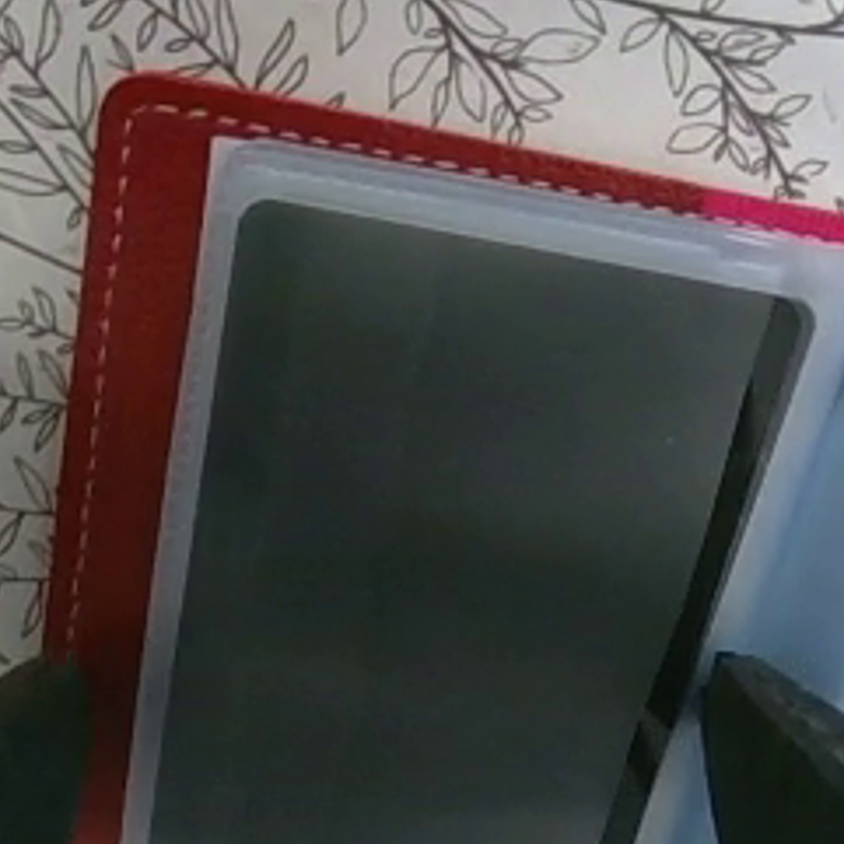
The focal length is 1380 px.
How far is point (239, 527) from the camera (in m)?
0.15
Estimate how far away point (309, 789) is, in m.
0.16
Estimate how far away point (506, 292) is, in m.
0.14
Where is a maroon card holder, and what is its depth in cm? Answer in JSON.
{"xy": [113, 393], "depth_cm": 14.5}
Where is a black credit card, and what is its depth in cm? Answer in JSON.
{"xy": [457, 583], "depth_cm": 14.9}
